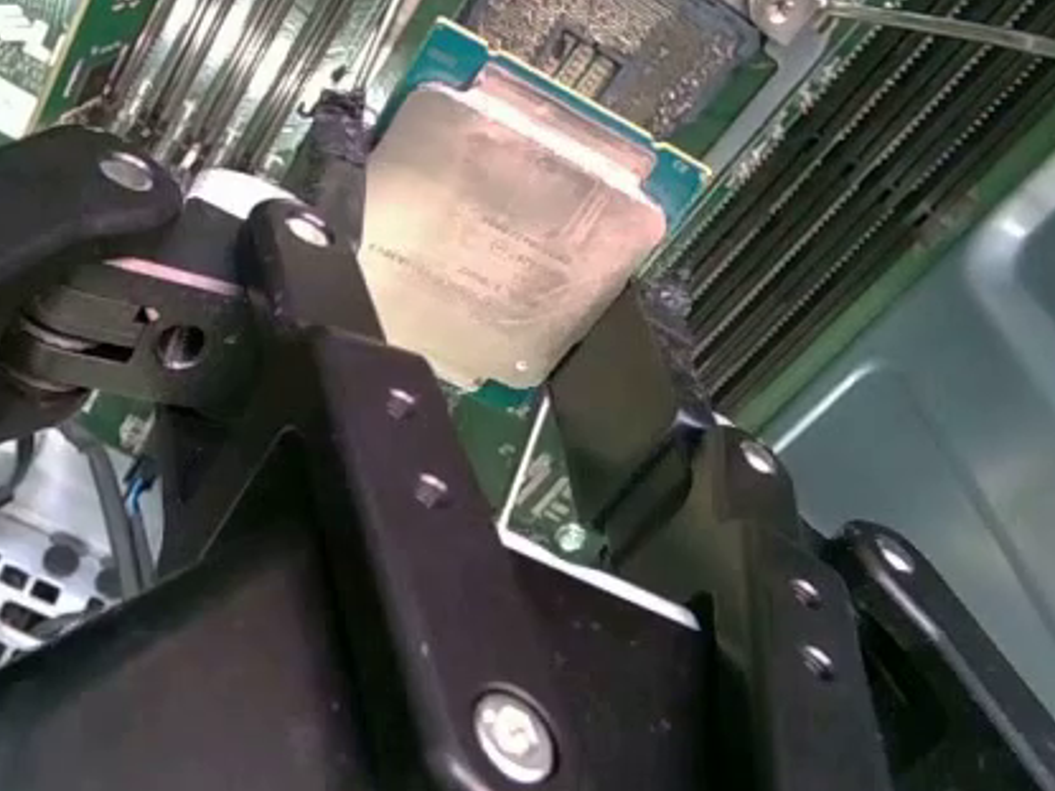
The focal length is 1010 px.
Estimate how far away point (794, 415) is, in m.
0.236
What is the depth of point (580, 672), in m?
0.079
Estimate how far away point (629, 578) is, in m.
0.119
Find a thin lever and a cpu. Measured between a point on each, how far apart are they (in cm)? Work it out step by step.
Thin lever: at (1018, 44), depth ≈ 14.1 cm
Cpu: at (514, 225), depth ≈ 14.2 cm
Difference across the image ≈ 7.5 cm
Depth difference = 14.2 − 14.1 = 0.1 cm
Straight-line distance = √(difference across the image² + depth difference²) = √(7.5² + 0.1²) = 7.5 cm
